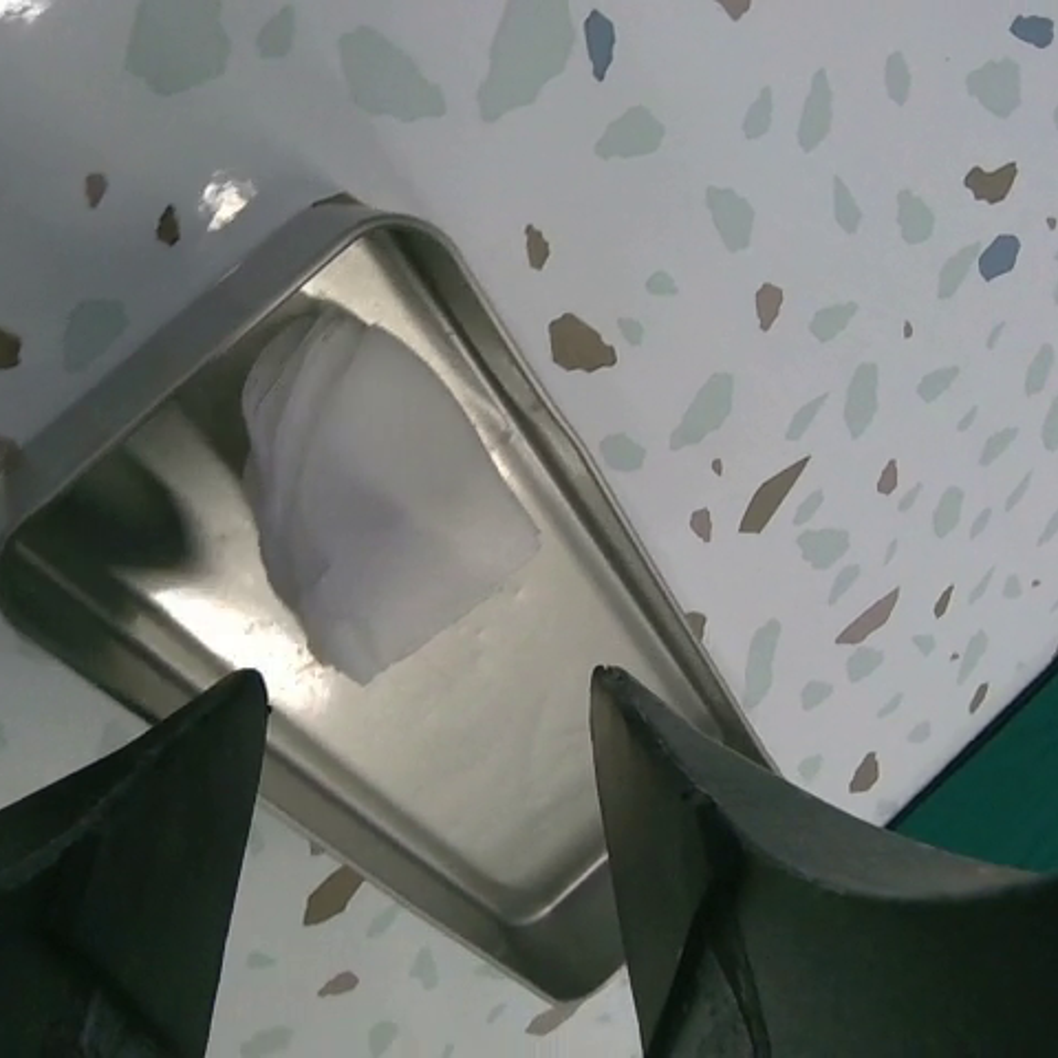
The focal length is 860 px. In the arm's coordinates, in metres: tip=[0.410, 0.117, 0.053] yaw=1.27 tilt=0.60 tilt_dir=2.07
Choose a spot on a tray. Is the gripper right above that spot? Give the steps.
Tray: at (508, 794)
Spot straight below the gripper: (388, 624)
Gap right in the picture ≈ 0.041 m
Gap up in the picture ≈ -0.074 m
Picture right, in the arm's axes = (cos(yaw), sin(yaw)) = (cos(1.27), sin(1.27)) = (0.296, 0.955)
Picture up, in the arm's axes = (-sin(yaw), cos(yaw)) = (-0.955, 0.296)
Move = gap right × picture right + gap up × picture up = 0.041 × (0.296, 0.955) + (-0.074) × (-0.955, 0.296) = (0.083, 0.017) m
Target = tip + move = (0.410, 0.117) + (0.083, 0.017) = (0.493, 0.134) m
Length of the move = √(0.083² + 0.017²) = 0.085 m
Lined up (within 0.02 m)? 0.085 ≥ 0.02, so no
